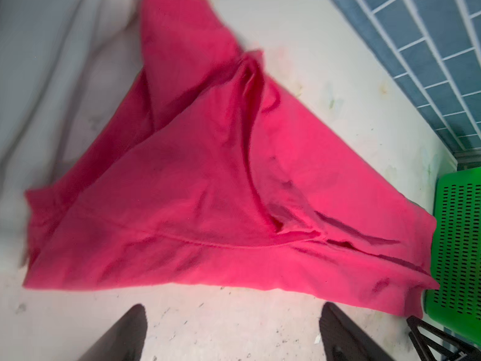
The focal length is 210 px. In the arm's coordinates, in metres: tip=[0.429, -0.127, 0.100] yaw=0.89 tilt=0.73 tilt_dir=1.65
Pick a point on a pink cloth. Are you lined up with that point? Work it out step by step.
Pink cloth: pixel (215, 189)
Going straight down, the gripper lands at: (179, 270)
Error right in the picture ≈ 0.029 m
Error up in the picture ≈ 0.055 m
Picture right, in the arm's axes = (cos(yaw), sin(yaw)) = (cos(0.89), sin(0.89)) = (0.629, 0.777)
Picture up, in the arm's axes = (-sin(yaw), cos(yaw)) = (-0.777, 0.629)
Move = error right × picture right + error up × picture up = 0.029 × (0.629, 0.777) + 0.055 × (-0.777, 0.629) = (-0.024, 0.057) m
Goal = tip + move = (0.429, -0.127) + (-0.024, 0.057) = (0.405, -0.070) m
Length of the move = √((-0.024)² + 0.057²) = 0.062 m
Lined up (within 0.02 m)? 0.062 ≥ 0.02, so no
